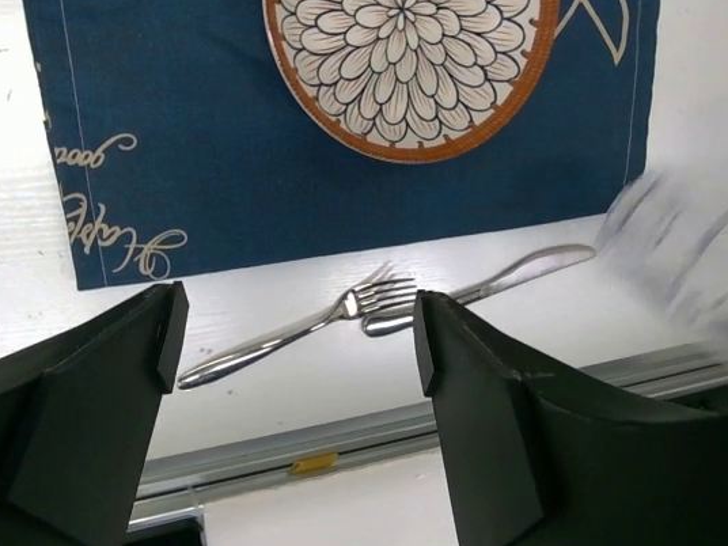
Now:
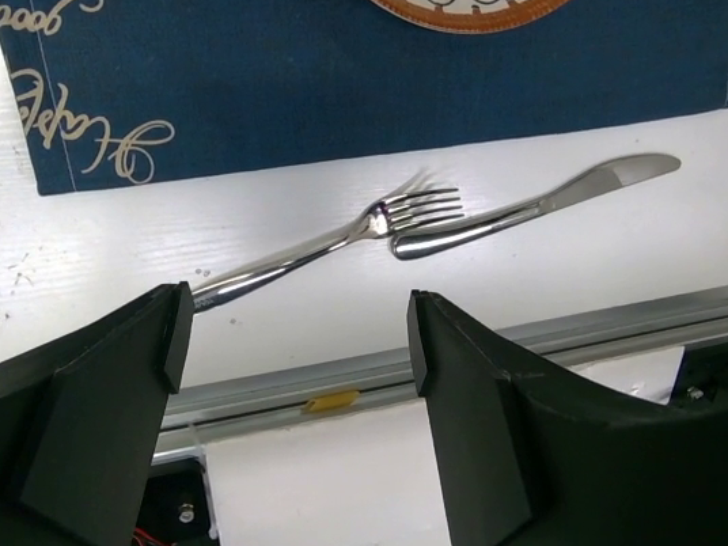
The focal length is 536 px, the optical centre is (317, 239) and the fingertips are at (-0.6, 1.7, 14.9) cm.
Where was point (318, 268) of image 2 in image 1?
[302, 346]
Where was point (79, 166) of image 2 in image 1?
[111, 266]
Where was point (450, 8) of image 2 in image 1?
[400, 144]
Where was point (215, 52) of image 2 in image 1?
[220, 177]
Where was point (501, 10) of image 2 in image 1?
[440, 145]
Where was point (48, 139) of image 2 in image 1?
[88, 246]
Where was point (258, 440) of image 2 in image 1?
[251, 500]
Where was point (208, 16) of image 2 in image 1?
[216, 151]
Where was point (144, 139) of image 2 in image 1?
[163, 244]
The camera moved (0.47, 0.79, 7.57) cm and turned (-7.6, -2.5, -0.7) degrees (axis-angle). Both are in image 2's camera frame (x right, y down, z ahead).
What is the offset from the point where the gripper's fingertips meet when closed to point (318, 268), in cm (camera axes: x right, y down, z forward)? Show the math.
Same point in image 1: (302, 346)
Lens distortion: small
Without the rotation = (302, 346) rotated by (7.6, 2.5, 0.7) degrees = (325, 273)
Shift in x = 325 − 318 = 7 px, too small to triangulate
Depth ≈ 34.9 cm
Right of the camera = (x − centre x) × depth / focal length = (318 − 317) × 34.9 / 536 = 0.1 cm
Down from the camera = (y − centre y) × depth / focal length = (268 − 239) × 34.9 / 536 = 1.9 cm
From the fingertips = (right, down, depth) − fingertips = (0.1, 1.9, 34.9) − (-0.6, 1.7, 14.9) = (0.7, 0.2, 20.0) cm
Would the fingertips close on that exact spot? no
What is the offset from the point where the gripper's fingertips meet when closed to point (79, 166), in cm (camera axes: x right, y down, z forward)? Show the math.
Same point in image 1: (111, 266)
Lens distortion: small
Without the rotation = (111, 266) rotated by (7.6, 2.5, 0.7) degrees = (137, 193)
Shift in x = 137 − 79 = 58 px
Pixels from centre = 137 − 317 = -180 px
Depth = (focal length × move right − pixels from centre × move ahead) / shift = (536 × 0.47 − (-180) × 7.57) / 58 = (251.92 − (-1362.6)) / 58 = 1614.52 / 58 = 27.8 cm
Right of the camera ≈ -12.5 cm
Down from the camera ≈ -3.9 cm
From the fingertips = (right, down, depth) − fingertips = (-12.5, -3.9, 27.8) − (-0.6, 1.7, 14.9) = (-11.9, -5.6, 12.9) cm
Would the fingertips close on that exact spot? no
